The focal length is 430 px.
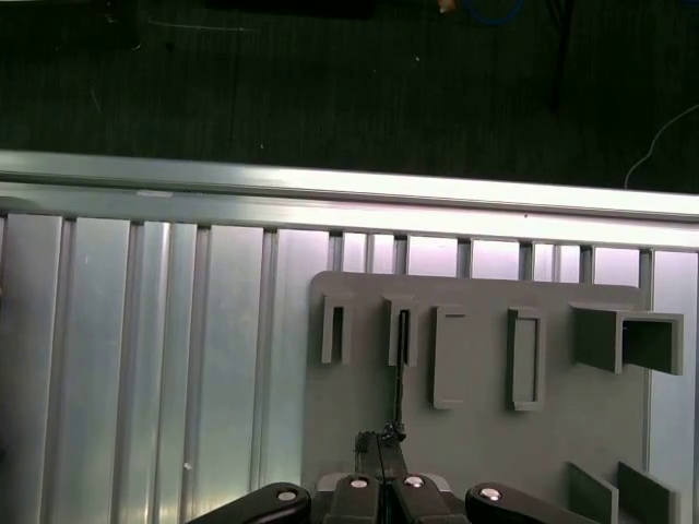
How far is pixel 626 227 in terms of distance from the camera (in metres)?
0.28

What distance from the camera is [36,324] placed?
0.25 meters

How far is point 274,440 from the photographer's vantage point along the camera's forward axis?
0.842ft

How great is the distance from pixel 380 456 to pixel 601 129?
1.28 meters

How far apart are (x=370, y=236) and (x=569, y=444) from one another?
6.92 inches

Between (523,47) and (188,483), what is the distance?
50.00 inches

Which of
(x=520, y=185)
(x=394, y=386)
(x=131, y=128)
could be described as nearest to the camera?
(x=394, y=386)

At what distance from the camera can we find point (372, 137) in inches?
43.42

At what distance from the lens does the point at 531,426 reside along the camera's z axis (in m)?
0.26

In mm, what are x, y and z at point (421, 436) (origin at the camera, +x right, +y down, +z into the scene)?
(43, 100, 256)

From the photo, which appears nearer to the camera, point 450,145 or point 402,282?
point 402,282

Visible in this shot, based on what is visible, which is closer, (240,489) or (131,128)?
(240,489)

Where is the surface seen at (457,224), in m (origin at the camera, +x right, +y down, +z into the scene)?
(0.068, -0.027, 0.269)

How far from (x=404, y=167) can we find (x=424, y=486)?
41.30 inches

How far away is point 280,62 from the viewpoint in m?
1.09

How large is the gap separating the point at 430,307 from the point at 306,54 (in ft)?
3.38

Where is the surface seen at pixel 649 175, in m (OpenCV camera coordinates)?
(0.811, -0.250, 1.151)

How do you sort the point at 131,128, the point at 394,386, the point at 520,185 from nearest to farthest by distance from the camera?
the point at 394,386
the point at 520,185
the point at 131,128

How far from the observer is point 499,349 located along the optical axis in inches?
10.24

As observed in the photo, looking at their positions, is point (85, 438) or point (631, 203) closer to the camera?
point (85, 438)

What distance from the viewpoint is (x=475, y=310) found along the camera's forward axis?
260 millimetres

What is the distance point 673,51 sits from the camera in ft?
3.86
